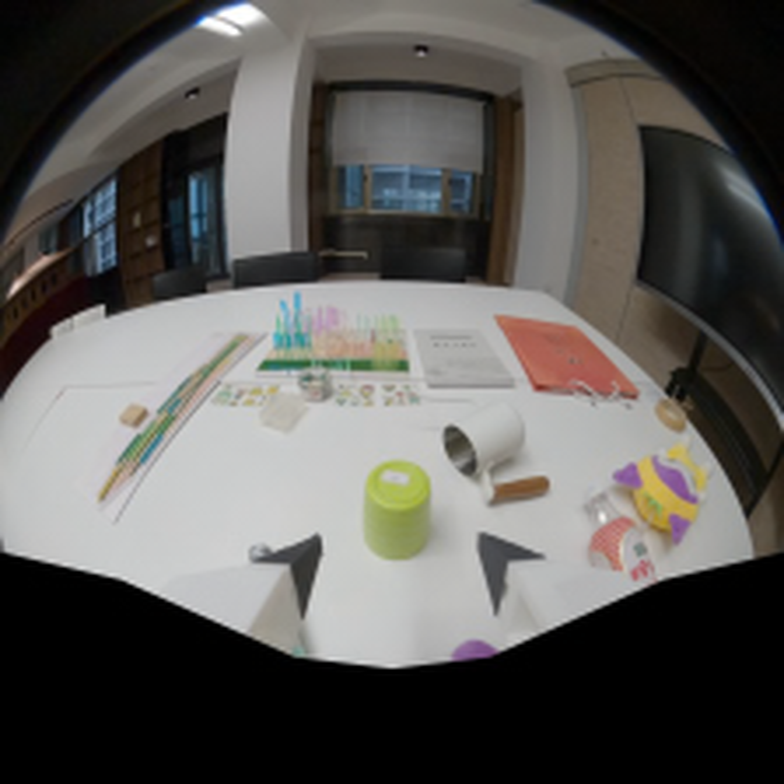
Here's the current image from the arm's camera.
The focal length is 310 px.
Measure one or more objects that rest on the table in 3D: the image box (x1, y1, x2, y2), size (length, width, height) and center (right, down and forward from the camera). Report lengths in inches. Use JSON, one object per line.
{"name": "green cup", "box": [364, 462, 430, 560], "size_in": [2.5, 2.2, 3.6], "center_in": [0.2, 4.8, 10.9]}
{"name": "white metal mug", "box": [444, 402, 525, 476], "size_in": [3.1, 3.0, 3.2], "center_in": [4.6, 2.5, 14.9]}

